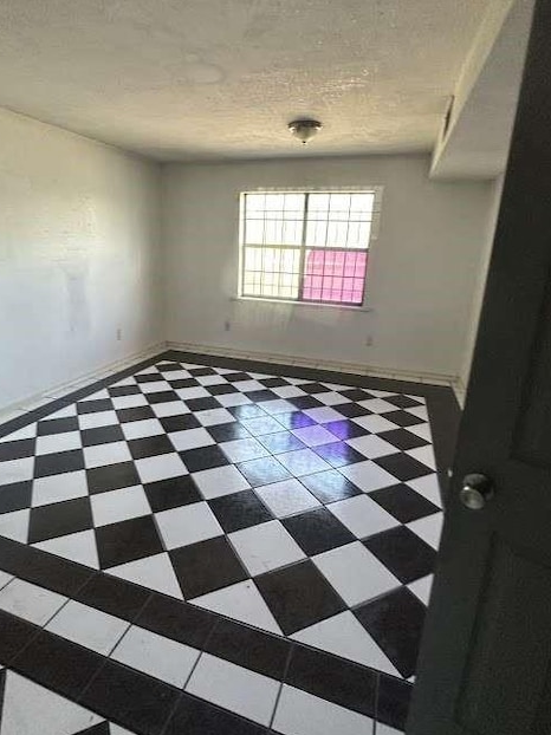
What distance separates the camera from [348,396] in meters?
4.04

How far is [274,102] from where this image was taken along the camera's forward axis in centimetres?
259

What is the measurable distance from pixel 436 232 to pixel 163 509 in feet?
12.3

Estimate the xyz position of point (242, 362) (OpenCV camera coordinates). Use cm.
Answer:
(-43, -8, 495)

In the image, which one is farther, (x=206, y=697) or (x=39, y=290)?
(x=39, y=290)

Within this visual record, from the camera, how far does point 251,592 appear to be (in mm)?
1748

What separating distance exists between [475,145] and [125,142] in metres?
3.07

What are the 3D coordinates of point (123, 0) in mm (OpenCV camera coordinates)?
(-586, -1407, 1448)

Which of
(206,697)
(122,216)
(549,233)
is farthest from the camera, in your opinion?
(122,216)

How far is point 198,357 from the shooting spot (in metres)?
5.06

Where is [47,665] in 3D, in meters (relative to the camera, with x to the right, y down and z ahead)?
(-0.79, 1.03, 1.37)

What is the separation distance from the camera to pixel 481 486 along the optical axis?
37.0 inches

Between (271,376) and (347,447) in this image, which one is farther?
(271,376)

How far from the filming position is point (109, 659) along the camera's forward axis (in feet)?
4.65

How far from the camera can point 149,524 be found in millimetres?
2095

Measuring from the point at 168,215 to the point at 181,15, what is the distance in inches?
142

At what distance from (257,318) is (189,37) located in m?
3.42

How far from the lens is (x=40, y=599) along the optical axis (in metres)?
1.62

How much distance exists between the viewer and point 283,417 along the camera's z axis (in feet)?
11.3

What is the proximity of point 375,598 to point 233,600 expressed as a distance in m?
0.60

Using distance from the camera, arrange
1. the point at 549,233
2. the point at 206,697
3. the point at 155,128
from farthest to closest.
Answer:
1. the point at 155,128
2. the point at 206,697
3. the point at 549,233

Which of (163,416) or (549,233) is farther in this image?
(163,416)

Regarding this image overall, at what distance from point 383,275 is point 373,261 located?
7.7 inches
